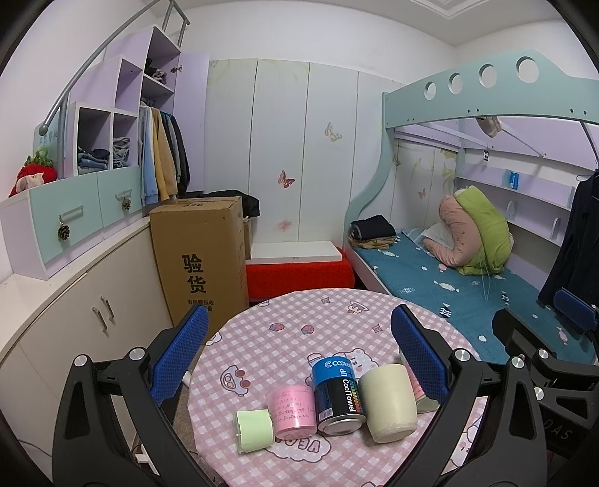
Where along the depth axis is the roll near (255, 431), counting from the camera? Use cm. Approx. 19.7 centimeters.
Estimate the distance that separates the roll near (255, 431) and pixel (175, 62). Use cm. Approx. 199.8 centimeters.
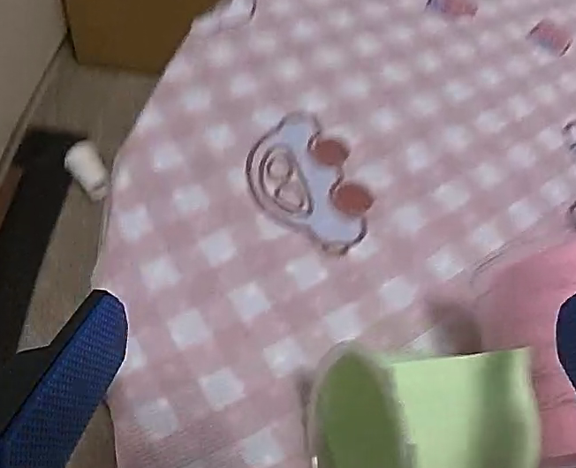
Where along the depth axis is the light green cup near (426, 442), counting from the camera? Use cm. Approx. 11.1 centimeters.
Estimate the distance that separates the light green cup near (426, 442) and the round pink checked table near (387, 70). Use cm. Approx. 19.7 centimeters.
